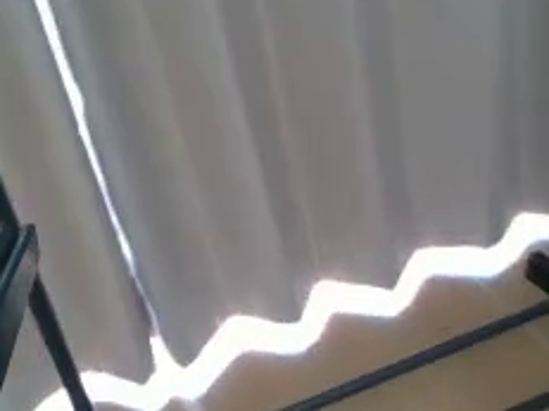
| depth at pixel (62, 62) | 928 millimetres. |
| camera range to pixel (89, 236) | 1039 millimetres. |
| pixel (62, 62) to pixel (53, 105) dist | 53 millimetres. |
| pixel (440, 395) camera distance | 1071 millimetres. |
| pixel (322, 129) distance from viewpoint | 1113 millimetres. |
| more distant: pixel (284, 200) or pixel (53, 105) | Pixel (284, 200). |
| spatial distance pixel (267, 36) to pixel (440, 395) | 545 millimetres. |
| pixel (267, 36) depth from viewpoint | 1031 millimetres. |
